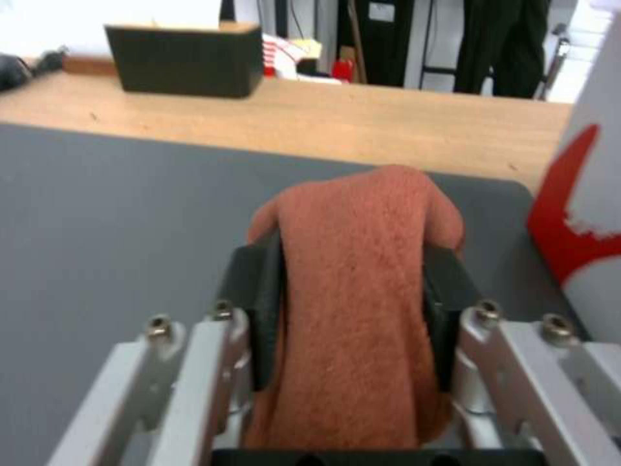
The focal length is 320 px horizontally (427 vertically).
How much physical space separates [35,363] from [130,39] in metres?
0.441

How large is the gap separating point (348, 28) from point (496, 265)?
7.847 feet

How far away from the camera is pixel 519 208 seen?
32.7cm

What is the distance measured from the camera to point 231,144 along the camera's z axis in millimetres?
422

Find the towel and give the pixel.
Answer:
(362,290)

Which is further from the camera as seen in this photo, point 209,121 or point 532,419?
point 209,121

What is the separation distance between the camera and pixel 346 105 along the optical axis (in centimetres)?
52.8

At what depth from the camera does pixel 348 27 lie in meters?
2.348

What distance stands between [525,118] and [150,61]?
61.2 centimetres

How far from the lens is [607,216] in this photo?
204mm

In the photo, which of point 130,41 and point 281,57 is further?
point 281,57

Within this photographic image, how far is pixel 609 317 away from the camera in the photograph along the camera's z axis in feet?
0.649

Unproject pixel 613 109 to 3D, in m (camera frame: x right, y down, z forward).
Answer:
(0.196, -0.060, 0.203)

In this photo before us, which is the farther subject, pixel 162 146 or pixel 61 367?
pixel 162 146

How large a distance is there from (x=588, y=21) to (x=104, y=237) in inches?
74.85

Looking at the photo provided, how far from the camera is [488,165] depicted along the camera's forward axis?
1.293ft

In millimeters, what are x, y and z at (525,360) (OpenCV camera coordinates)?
(47, 21, 68)

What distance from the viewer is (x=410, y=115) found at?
0.503m
